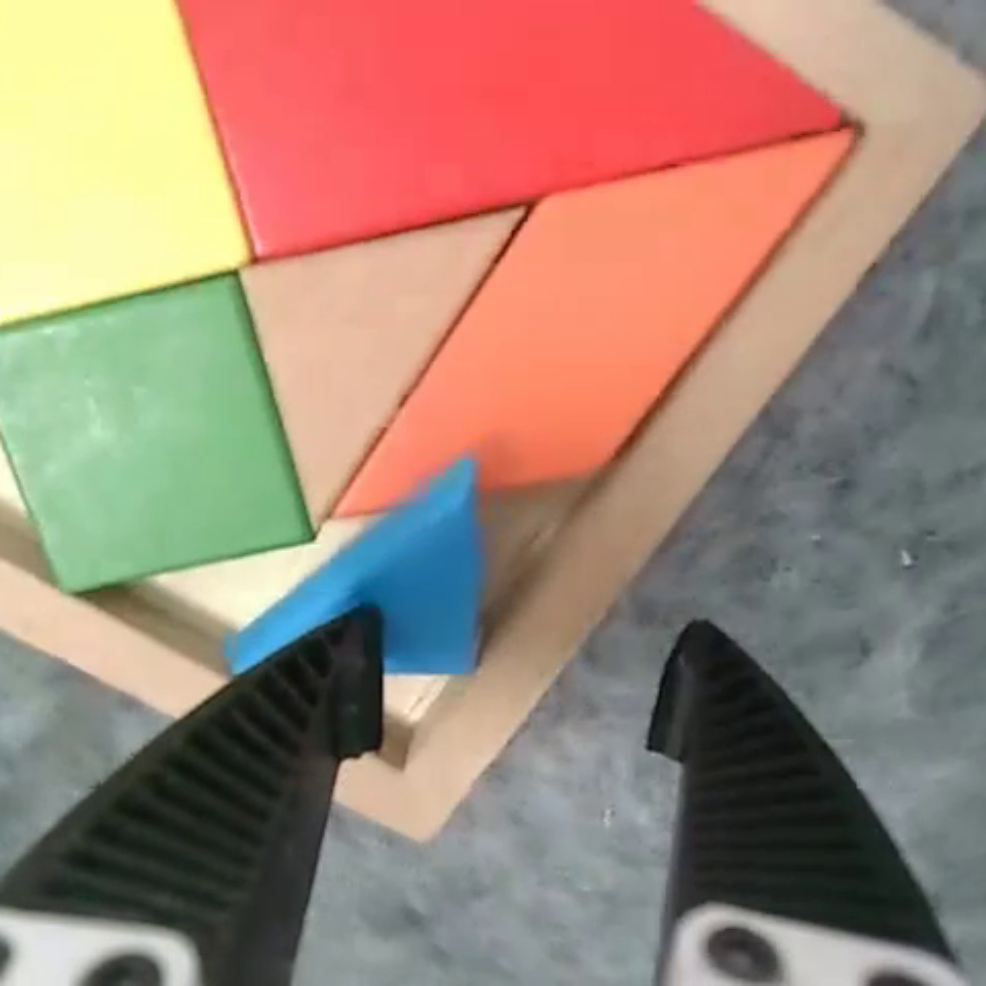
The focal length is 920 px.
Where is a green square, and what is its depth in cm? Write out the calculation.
Location: (134, 411)
Endpoints: (104, 305), (173, 567)
Apparent span = √((173 − 104)² + (567 − 305)²) = 271 px
Physical span ≈ 3.6 cm
Depth = focal length × physical span ÷ apparent span = 920 × 3.6 ÷ 271 = 12.2 cm
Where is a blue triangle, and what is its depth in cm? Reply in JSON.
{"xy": [413, 565], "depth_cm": 12.4}
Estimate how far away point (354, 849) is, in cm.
14.8
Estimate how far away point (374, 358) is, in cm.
11.8
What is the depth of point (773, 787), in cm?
9.4
